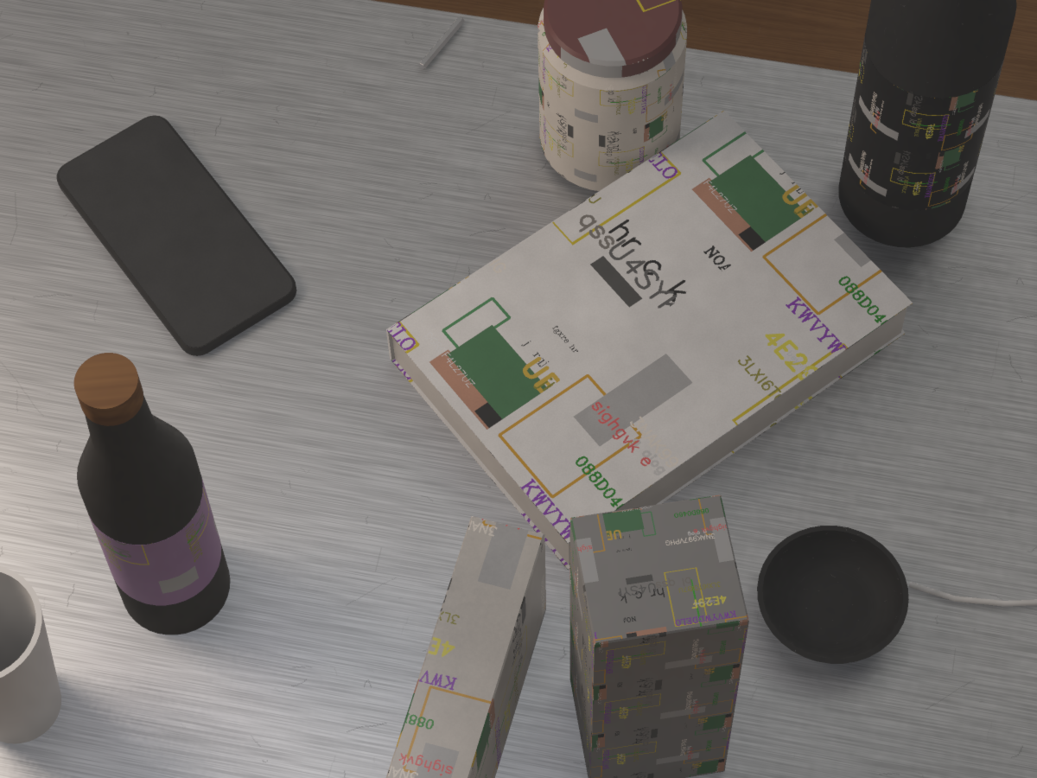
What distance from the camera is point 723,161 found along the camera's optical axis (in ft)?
4.68

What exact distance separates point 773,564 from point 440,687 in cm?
21.8

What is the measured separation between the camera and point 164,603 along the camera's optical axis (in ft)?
4.23

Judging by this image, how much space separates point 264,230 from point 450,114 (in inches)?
5.39

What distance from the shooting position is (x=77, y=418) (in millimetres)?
1392

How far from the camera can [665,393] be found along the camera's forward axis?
1.35 metres

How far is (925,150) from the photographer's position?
4.428 ft

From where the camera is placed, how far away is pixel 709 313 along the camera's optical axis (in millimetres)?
1378

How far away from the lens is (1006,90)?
2.37 metres

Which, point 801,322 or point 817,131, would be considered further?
point 817,131

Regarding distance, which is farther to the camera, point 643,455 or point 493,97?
point 493,97

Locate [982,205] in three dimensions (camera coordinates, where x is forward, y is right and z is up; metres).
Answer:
(1.451, 0.275, 0.109)

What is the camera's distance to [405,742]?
119.3 centimetres

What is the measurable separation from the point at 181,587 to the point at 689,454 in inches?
11.19

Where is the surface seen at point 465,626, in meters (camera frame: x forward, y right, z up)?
(1.222, -0.027, -0.119)

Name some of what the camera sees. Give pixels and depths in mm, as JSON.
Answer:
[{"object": "jar", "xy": [609, 85], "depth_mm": 1362}, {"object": "bowl", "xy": [832, 594], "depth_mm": 1327}]

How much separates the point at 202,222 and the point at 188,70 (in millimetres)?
118
